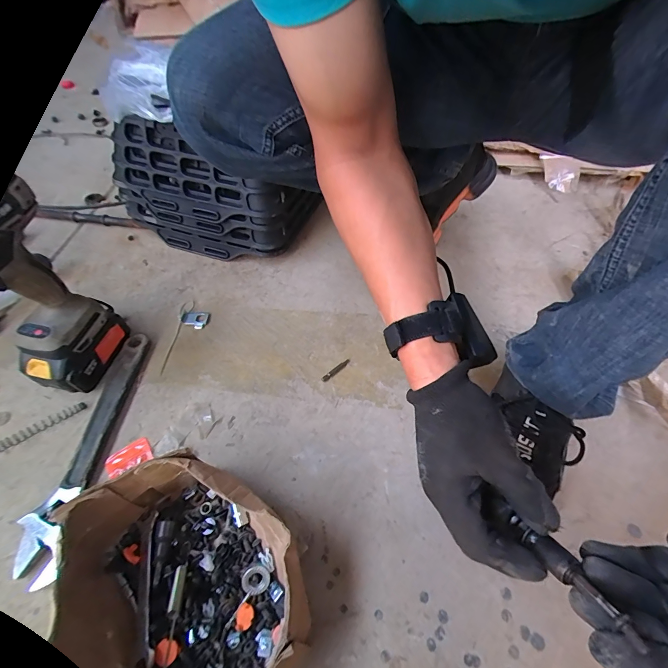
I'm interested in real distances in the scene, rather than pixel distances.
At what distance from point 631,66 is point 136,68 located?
61.1cm

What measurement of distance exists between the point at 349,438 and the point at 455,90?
40.9cm

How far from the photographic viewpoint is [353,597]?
33.7 centimetres

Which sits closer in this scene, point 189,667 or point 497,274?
point 189,667

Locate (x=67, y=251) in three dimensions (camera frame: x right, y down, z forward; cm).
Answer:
(-49.9, -15.5, 64.4)

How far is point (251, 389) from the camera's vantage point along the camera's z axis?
46.5cm

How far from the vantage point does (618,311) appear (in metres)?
0.226

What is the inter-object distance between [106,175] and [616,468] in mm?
1142

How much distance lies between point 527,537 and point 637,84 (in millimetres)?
333

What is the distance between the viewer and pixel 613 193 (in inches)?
29.09

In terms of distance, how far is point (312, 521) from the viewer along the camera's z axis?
1.219ft

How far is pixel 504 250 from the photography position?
2.055 feet

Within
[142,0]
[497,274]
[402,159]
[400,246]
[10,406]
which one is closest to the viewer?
[400,246]

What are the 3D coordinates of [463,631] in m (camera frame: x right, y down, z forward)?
(0.121, 0.279, 0.323)

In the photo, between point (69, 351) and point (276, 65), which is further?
point (69, 351)

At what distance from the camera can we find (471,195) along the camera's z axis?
59.5cm

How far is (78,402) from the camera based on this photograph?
461 millimetres

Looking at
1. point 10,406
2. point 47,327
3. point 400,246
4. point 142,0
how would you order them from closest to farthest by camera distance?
point 400,246, point 47,327, point 10,406, point 142,0

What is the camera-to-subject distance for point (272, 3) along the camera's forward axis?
0.720 feet

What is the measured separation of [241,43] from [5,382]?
52.5 cm

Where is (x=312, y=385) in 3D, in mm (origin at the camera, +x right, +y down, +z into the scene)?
(-30, 70, 469)

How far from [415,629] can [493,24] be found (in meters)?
0.574

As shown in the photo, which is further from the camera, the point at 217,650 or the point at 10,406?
the point at 10,406
